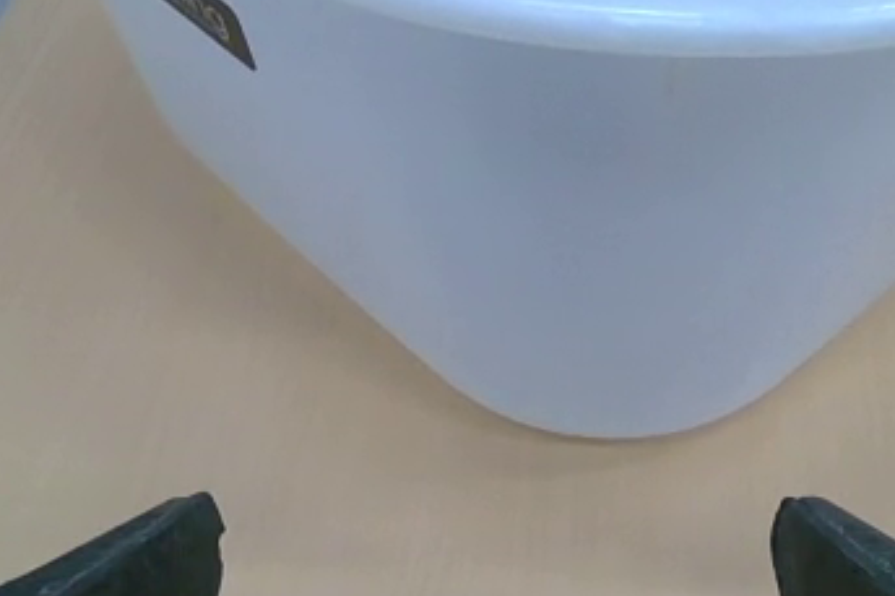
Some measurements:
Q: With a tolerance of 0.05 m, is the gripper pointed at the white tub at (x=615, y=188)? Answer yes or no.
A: yes
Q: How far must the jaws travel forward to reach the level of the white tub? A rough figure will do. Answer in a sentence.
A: The remaining forward travel before the fingers are even with the white tub is 0.05 m.
